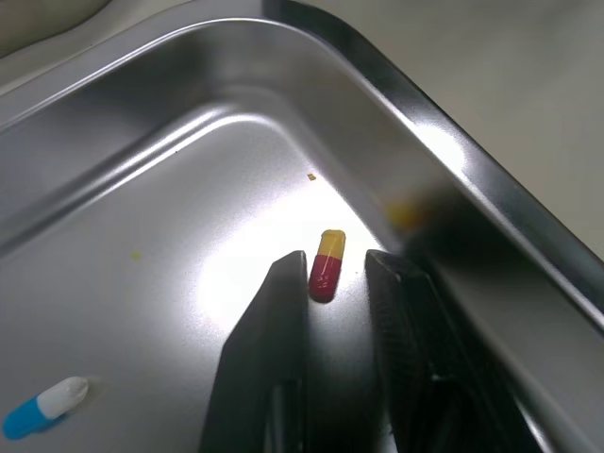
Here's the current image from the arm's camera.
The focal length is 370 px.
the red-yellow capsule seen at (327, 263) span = 2 cm
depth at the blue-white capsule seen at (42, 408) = 9 cm
